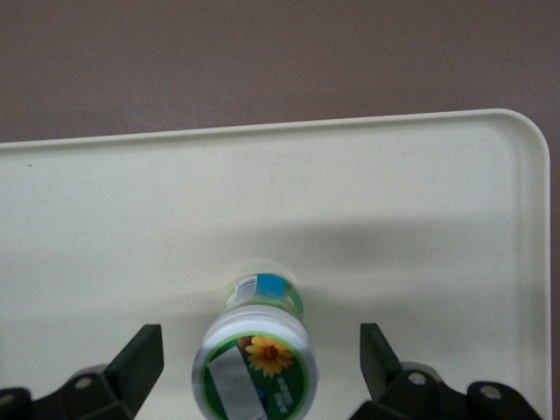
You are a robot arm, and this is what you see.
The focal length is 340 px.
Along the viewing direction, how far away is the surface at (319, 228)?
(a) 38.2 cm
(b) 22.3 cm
b
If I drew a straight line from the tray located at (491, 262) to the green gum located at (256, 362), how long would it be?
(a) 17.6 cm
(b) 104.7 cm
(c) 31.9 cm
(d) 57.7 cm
a
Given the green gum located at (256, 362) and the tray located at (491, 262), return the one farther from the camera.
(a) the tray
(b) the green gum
a
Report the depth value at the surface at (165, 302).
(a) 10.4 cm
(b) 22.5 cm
b
